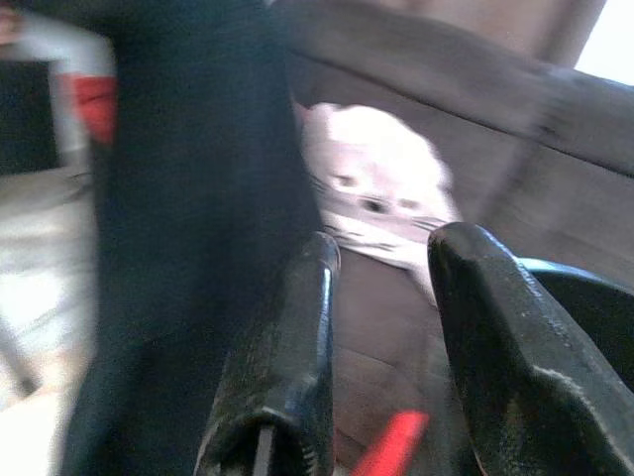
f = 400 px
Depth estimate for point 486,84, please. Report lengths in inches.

36.6 in

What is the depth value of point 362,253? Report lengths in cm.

76.2 cm

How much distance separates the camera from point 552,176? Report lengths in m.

0.886 m

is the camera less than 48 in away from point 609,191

Yes

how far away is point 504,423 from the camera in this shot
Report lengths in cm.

6.1 cm

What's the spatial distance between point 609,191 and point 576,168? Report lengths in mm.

82 mm

